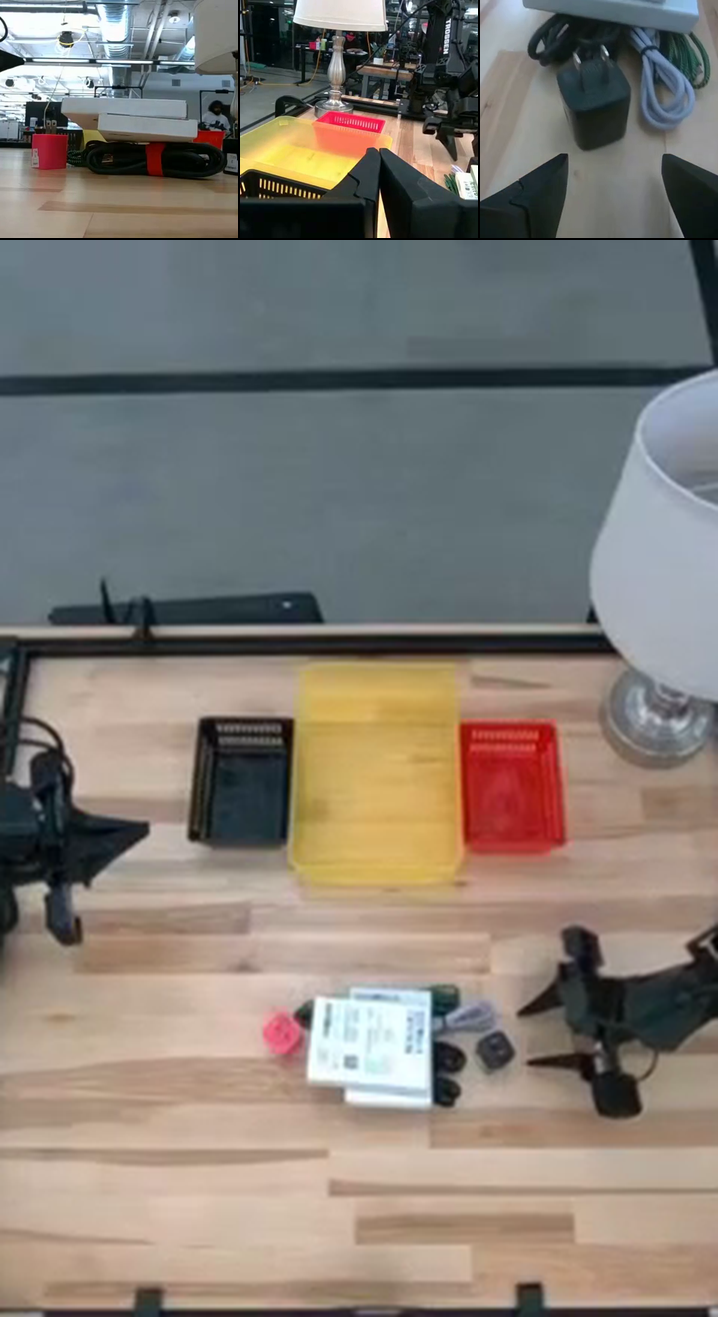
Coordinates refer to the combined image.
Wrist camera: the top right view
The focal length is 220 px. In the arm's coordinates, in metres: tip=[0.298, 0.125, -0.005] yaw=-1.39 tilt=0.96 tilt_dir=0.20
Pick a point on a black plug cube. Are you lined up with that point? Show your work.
Black plug cube: pixel (593, 106)
Spot straight below the gripper: (615, 172)
Offset right in the image: about -0.011 m
Offset up in the image: about 0.016 m
Image right, in the arm's axes = (cos(yaw), sin(yaw)) = (cos(-1.39), sin(-1.39)) = (0.180, -0.984)
Image up, in the arm's axes = (-sin(yaw), cos(yaw)) = (0.984, 0.180)
Move = offset right * image right + offset up * image up = -0.011 * (0.180, -0.984) + 0.016 * (0.984, 0.180) = (0.014, 0.014) m
Goal = tip + move = (0.298, 0.125) + (0.014, 0.014) = (0.312, 0.139) m
Distance to move = sqrt(0.014^2 + 0.014^2) = 0.01980 m
Lined up (within 0.02 m)? 0.01980 < 0.02, so yes
